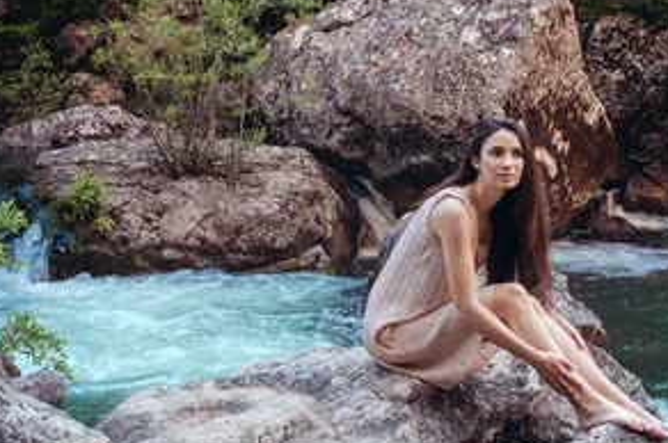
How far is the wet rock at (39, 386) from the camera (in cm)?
730.1
